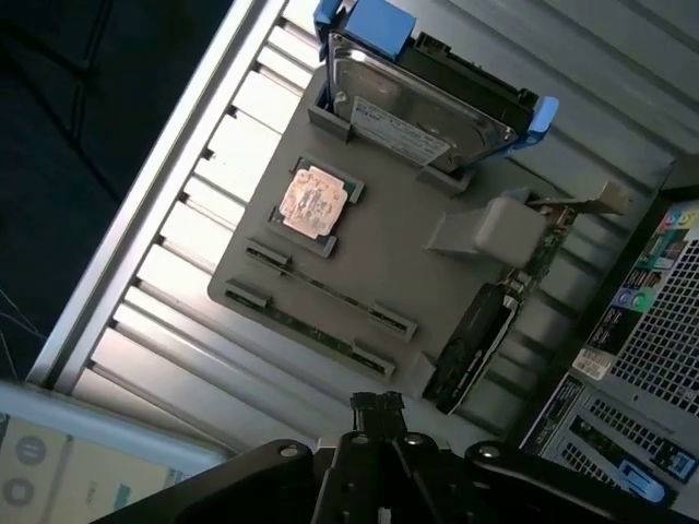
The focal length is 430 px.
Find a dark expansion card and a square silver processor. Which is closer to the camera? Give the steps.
Dark expansion card: at (482, 333), depth ≈ 28.2 cm
Square silver processor: at (314, 201), depth ≈ 32.9 cm
Depths: 28.2 < 32.9
Closer: dark expansion card
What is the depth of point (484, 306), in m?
0.30
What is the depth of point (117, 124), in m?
1.10
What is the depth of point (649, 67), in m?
0.35
